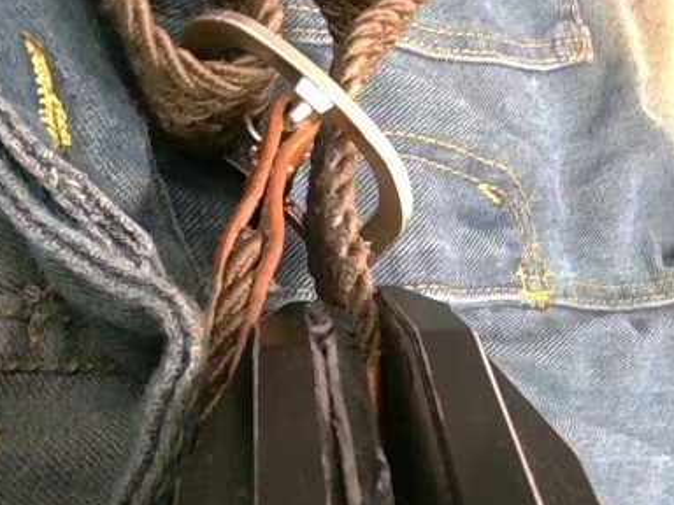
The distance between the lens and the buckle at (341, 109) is 3.8in.
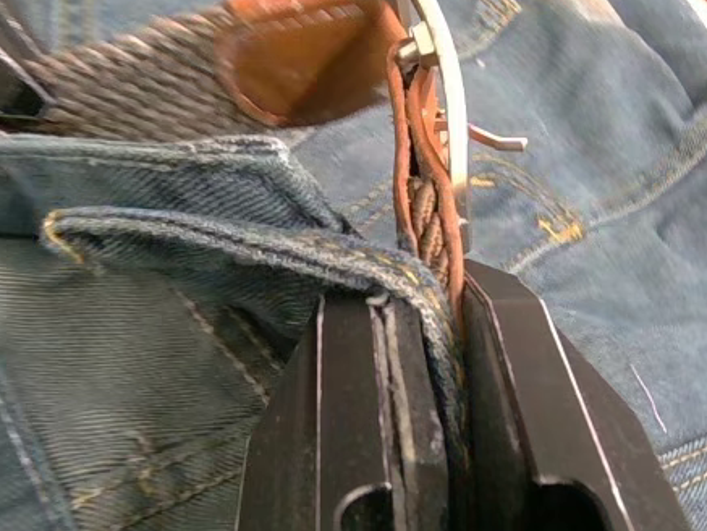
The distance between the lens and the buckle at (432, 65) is 3.7in.
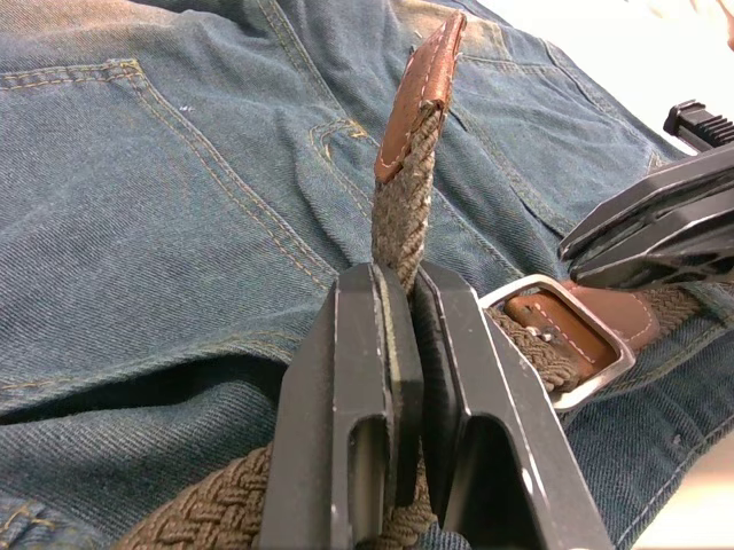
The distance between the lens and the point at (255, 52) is 10.9in.
